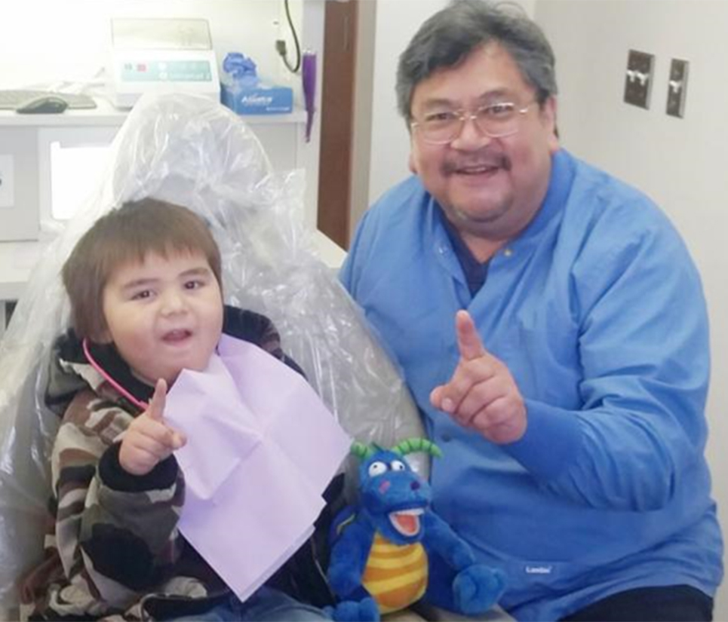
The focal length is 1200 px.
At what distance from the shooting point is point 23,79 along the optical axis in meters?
2.64

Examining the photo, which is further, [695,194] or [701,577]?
[695,194]

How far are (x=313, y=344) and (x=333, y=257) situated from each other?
2.24 ft

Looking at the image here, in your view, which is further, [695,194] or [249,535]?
[695,194]

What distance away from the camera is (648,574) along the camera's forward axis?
5.17ft

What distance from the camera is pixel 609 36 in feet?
9.03

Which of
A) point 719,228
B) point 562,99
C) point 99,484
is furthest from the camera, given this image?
point 562,99

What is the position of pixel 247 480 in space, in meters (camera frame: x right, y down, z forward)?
(-0.14, 0.21, 1.48)

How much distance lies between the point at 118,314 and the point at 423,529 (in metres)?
0.47

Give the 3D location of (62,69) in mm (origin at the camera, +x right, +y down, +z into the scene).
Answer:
(-671, -538, 2666)

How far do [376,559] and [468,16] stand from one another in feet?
2.44

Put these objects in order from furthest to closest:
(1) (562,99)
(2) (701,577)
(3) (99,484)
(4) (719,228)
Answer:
(1) (562,99)
(4) (719,228)
(2) (701,577)
(3) (99,484)

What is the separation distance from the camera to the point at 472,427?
4.56 ft

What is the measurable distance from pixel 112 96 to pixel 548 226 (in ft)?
3.93

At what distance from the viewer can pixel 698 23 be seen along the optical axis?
2.42 metres

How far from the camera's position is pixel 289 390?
156 centimetres

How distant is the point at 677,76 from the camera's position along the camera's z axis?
8.15ft

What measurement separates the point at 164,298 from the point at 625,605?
711 mm

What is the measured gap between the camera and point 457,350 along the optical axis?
168 centimetres

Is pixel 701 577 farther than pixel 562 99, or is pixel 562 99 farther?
pixel 562 99

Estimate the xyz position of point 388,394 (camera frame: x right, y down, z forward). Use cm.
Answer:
(3, 12, 170)

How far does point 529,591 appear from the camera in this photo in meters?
1.59

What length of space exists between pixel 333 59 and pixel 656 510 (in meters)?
2.41
